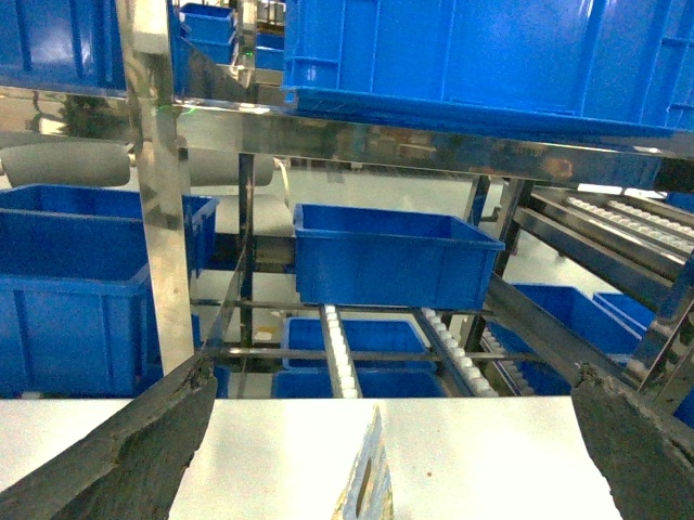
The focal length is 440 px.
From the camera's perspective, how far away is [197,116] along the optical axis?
1.214 feet

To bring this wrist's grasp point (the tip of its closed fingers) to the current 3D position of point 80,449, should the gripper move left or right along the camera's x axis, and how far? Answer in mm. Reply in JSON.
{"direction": "left", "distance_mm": 52}

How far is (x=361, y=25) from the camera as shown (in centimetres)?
35.4

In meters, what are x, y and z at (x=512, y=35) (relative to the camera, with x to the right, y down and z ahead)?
(0.134, -0.202, 0.373)

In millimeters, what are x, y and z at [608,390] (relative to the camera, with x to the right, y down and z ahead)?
(52, 25, 90)

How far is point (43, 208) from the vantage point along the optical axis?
1.089 meters

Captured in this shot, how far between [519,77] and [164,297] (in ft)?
1.318

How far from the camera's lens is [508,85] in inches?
15.18

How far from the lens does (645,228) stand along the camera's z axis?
1.059 metres

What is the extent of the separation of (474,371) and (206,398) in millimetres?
718

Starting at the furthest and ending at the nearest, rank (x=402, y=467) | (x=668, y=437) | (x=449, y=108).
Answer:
(x=402, y=467), (x=449, y=108), (x=668, y=437)

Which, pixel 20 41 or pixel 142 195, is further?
pixel 20 41

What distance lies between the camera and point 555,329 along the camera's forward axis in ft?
2.904

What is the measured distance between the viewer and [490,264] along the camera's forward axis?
994 mm

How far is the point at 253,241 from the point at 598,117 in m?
0.932

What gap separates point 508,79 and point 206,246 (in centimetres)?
85.8

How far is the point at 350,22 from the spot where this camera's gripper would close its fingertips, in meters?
0.337

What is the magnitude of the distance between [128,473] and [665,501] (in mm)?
87

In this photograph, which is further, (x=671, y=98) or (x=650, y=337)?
(x=650, y=337)

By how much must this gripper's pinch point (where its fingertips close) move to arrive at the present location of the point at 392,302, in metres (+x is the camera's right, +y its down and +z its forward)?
(0.072, 0.053, 0.889)

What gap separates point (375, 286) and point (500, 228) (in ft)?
1.479

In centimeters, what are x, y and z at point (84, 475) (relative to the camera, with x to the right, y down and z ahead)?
(-3.9, 3.0, 6.3)

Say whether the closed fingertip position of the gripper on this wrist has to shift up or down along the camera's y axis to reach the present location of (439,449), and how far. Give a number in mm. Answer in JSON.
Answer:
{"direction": "down", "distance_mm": 188}

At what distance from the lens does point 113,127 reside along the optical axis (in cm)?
36.5

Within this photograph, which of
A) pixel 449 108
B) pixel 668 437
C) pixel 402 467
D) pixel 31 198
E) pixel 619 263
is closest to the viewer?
pixel 668 437

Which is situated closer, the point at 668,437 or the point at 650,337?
the point at 668,437

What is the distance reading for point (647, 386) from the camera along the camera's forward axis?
0.647 meters
